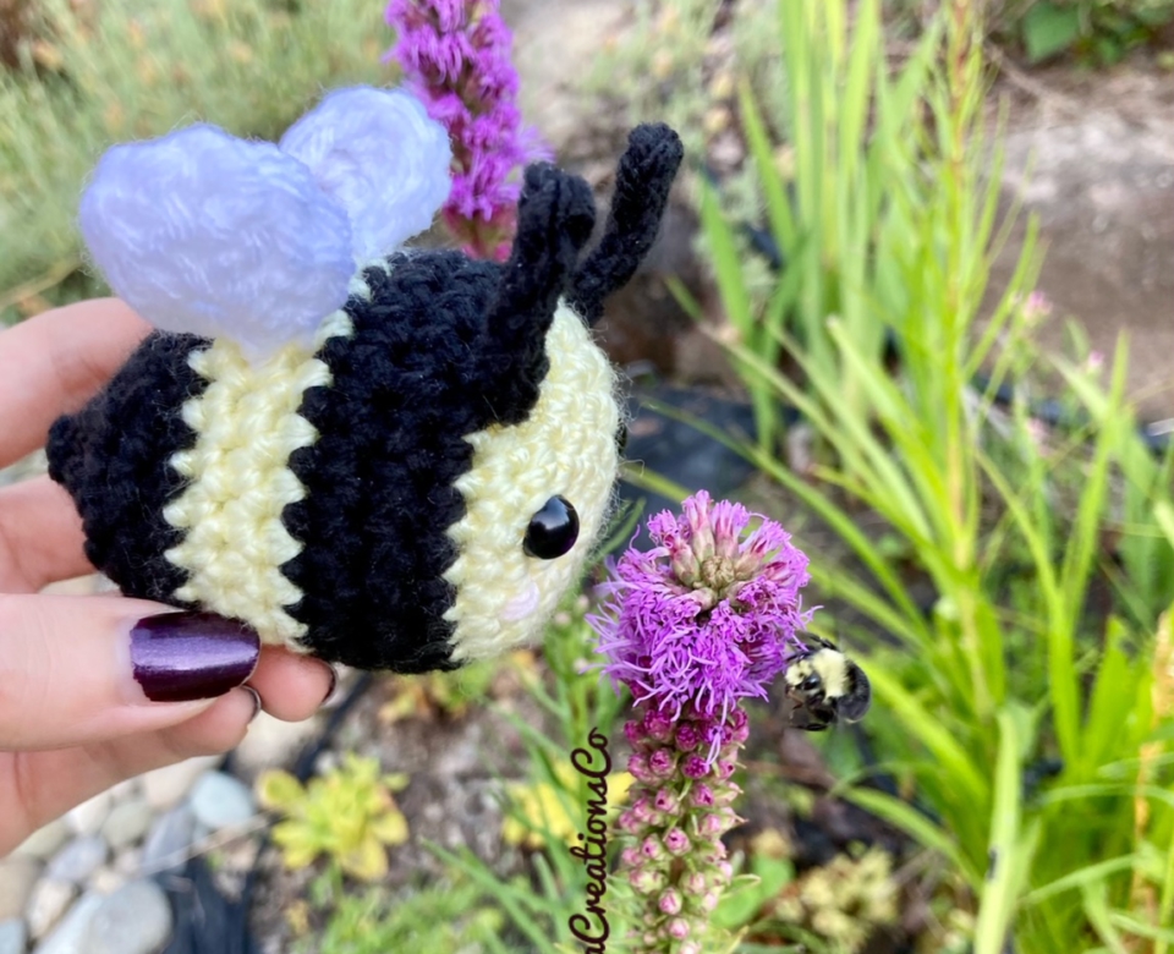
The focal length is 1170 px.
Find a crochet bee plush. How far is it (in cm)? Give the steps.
Pixel: (351, 387)
Opposite edges: (58, 421), (615, 396)
Span in the image = sqrt((615 - 58)^2 + (421 - 396)^2) = 558 px
Actual span ≈ 8.1 cm
Depth = focal length * actual span / span in the image = 1170 * 8.1 / 558 = 17.0 cm
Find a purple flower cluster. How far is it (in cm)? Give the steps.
Pixel: (703, 610)
Opposite edges: (632, 694), (777, 525)
Span in the image = sqrt((777 - 632)^2 + (694 - 525)^2) = 223 px
Actual span ≈ 3.2 cm
Depth = focal length * actual span / span in the image = 1170 * 3.2 / 223 = 16.8 cm
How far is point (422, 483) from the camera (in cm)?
17.0
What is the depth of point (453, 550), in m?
0.171
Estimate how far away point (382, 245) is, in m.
0.185
